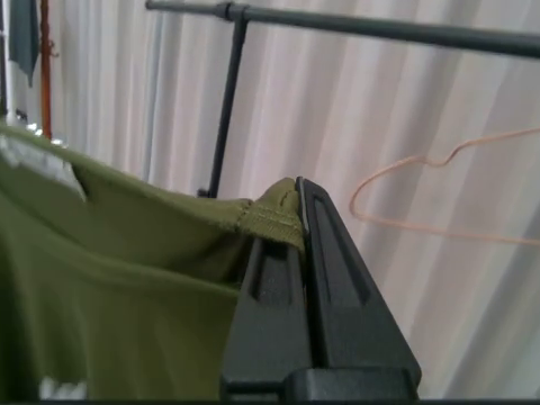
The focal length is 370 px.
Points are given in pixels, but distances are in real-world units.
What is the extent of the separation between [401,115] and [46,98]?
2.938 meters

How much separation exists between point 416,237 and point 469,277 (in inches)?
7.31

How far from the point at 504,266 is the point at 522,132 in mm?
364

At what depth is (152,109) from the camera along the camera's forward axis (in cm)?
200.4

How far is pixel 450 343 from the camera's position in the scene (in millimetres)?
1127

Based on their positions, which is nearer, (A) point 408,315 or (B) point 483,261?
(B) point 483,261

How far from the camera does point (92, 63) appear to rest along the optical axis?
94.22 inches

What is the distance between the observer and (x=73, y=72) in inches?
103.62

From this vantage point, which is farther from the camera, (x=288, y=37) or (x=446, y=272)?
(x=288, y=37)

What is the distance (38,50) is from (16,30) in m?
0.158

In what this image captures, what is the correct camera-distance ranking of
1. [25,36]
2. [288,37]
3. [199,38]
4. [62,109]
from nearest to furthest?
[288,37], [199,38], [25,36], [62,109]

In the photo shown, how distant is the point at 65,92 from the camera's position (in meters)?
2.804

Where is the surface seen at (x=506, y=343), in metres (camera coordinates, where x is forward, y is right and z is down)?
(1.012, 0.660, 0.394)

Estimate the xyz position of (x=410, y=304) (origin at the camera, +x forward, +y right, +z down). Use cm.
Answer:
(120.4, 46.3, 33.7)

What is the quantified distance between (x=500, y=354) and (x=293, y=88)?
1.099 metres

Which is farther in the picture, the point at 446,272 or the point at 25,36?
the point at 25,36

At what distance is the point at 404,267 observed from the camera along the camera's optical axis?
1205mm

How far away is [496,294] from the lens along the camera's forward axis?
1013mm

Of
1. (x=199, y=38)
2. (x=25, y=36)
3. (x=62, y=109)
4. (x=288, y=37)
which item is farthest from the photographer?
(x=62, y=109)

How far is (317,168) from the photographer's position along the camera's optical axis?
1397mm

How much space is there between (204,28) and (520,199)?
4.634ft

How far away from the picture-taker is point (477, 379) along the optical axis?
1.072 metres

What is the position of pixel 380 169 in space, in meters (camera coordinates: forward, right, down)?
(1.214, 0.368, -0.110)
